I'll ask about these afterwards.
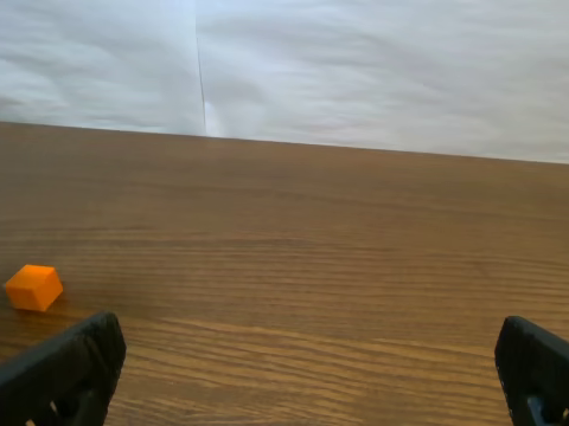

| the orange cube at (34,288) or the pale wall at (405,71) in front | the orange cube |
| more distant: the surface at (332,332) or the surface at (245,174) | the surface at (245,174) |
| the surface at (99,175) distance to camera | 54cm |
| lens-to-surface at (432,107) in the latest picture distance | 57cm |
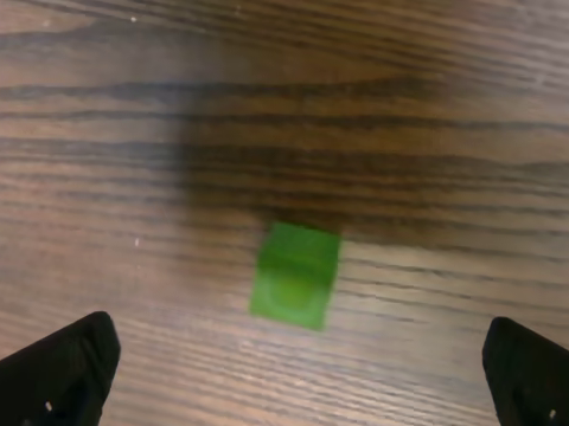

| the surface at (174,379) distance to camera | 18cm |
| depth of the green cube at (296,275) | 12cm |
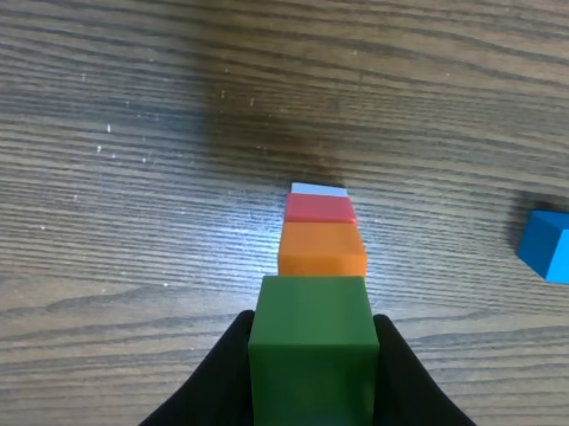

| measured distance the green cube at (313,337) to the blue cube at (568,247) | 14cm |
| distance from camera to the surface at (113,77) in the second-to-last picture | 14cm |
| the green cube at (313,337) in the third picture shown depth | 8cm |
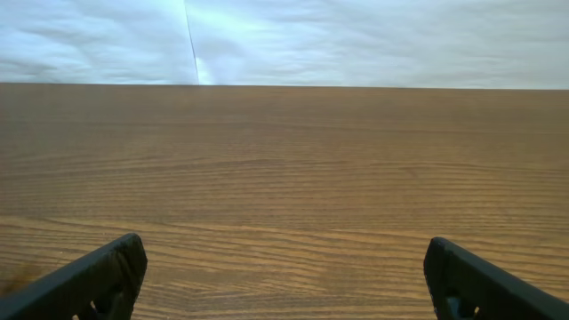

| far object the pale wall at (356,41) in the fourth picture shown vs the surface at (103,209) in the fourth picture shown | the pale wall at (356,41) in the fourth picture shown |
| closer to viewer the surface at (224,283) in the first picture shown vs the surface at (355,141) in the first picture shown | the surface at (224,283) in the first picture shown |
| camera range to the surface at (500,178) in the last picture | 37cm |
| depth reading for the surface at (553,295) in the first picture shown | 35cm |
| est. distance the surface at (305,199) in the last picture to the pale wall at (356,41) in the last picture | 36cm |
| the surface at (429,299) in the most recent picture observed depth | 25cm |
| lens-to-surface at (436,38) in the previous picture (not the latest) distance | 16cm |
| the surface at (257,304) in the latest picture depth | 25cm |
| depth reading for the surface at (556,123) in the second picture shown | 12cm |
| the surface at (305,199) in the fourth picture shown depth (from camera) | 35cm |
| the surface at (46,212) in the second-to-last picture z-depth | 19cm |
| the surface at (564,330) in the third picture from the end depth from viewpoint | 14cm |
